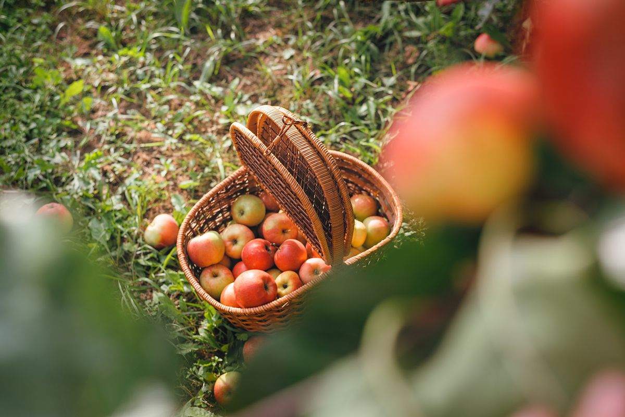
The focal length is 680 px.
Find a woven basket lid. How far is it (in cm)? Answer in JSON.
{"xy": [297, 178], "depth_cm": 118.4}
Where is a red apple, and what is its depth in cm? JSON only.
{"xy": [254, 288], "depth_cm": 116.0}
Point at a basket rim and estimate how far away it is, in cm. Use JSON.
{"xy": [303, 287], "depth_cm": 111.8}
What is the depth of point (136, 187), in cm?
149.6
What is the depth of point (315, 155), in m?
1.07
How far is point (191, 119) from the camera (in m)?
1.63
